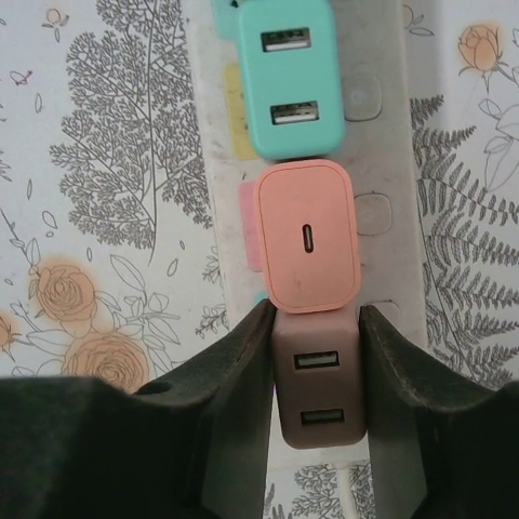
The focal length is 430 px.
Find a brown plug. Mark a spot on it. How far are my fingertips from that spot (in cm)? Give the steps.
Where the fingertips would meet: at (319, 312), depth ~ 14.9 cm
Brown plug: at (320, 400), depth ~ 11.9 cm
Ahead = object depth - fingertip depth = 11.9 - 14.9 = -3.0 cm
Right of the fingertips ~ 0.1 cm
Down from the fingertips ~ 2.1 cm
Straight-line distance = sqrt(ahead**2 + right**2 + down**2) = sqrt((-3.0)**2 + 0.1**2 + 2.1**2) = 3.7 cm
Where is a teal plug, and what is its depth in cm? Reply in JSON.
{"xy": [284, 76], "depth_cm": 11.0}
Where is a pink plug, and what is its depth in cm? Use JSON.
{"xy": [307, 236], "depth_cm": 11.7}
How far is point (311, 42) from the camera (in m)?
0.109
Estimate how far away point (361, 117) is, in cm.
15.5
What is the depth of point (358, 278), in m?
0.119
